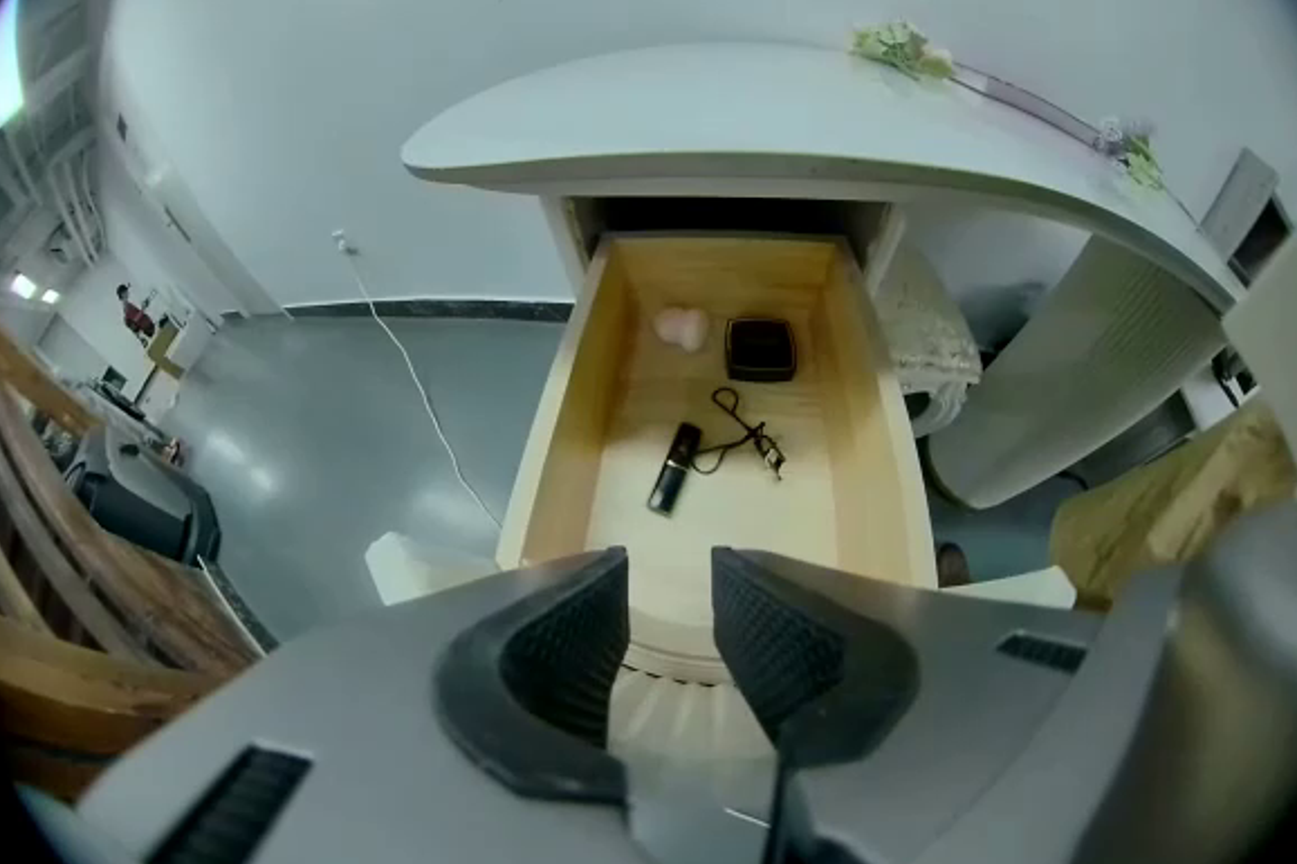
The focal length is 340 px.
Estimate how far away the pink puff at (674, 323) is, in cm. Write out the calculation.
True size ≈ 5.4 cm
Endpoints: (655, 316), (705, 336)
Apparent size = √((705 − 655)² + (336 − 316)²) = 54 px
Distance from the camera = focal length × true size ÷ apparent size = 340 × 5.4 ÷ 54 = 34.0 cm
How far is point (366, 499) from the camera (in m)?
0.871
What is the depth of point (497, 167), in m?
0.109
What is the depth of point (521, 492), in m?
0.170
